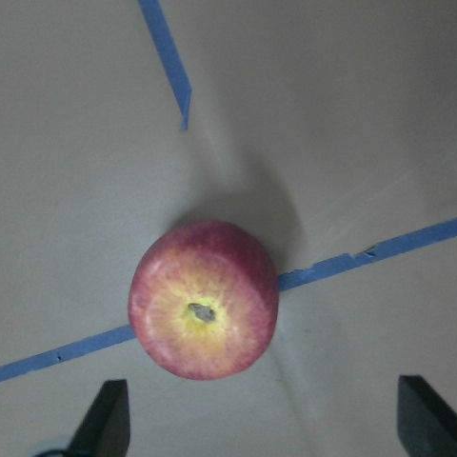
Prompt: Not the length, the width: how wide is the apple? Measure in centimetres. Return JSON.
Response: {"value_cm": 6.7}

